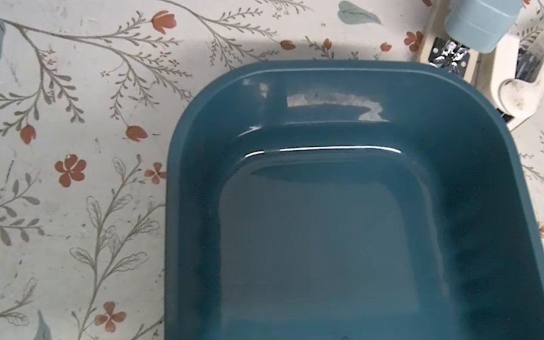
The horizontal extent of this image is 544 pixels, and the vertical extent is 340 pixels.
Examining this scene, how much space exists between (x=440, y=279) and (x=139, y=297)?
168 millimetres

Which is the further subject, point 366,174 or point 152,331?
point 366,174

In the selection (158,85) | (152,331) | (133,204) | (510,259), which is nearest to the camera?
(510,259)

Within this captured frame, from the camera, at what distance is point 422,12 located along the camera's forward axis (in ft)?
0.962

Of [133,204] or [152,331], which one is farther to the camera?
[133,204]

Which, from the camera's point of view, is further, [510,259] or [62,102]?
[62,102]

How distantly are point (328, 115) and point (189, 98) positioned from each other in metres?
0.088

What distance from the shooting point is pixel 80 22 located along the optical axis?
26.6cm

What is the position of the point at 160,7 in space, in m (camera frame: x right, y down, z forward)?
(-0.070, -0.098, 0.275)

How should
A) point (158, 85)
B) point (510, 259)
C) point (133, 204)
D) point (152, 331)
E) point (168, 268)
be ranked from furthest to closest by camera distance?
point (158, 85) → point (133, 204) → point (152, 331) → point (510, 259) → point (168, 268)

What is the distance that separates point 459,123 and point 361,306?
108 mm

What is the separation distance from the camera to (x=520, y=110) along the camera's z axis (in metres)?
0.241

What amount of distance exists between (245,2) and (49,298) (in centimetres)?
20.5

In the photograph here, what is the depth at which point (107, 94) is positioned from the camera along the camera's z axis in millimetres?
252

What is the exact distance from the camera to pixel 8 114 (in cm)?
24.3

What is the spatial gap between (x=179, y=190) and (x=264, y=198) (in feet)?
0.242

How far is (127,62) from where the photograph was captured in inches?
10.24

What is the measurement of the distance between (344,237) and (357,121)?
6.3 centimetres

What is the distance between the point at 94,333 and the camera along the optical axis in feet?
0.681

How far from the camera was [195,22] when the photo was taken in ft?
0.898

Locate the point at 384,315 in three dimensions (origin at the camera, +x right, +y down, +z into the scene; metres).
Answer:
(0.064, 0.077, 0.215)

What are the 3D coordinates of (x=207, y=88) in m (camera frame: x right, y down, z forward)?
(-0.028, -0.033, 0.184)

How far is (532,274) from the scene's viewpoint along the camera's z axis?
0.560ft
